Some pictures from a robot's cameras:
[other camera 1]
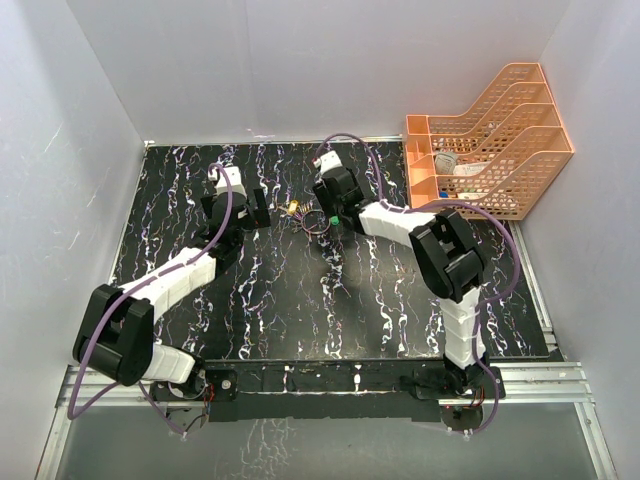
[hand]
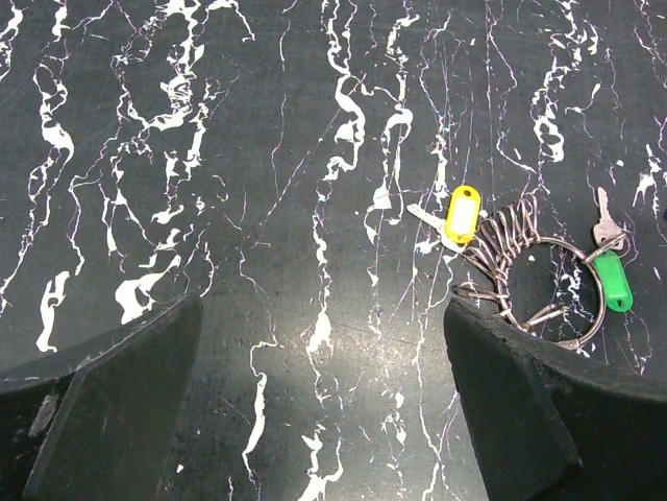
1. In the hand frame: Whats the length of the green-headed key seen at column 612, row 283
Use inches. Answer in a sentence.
That's around 1.8 inches.
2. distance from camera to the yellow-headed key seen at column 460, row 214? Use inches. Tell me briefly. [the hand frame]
Looks like 12.1 inches.
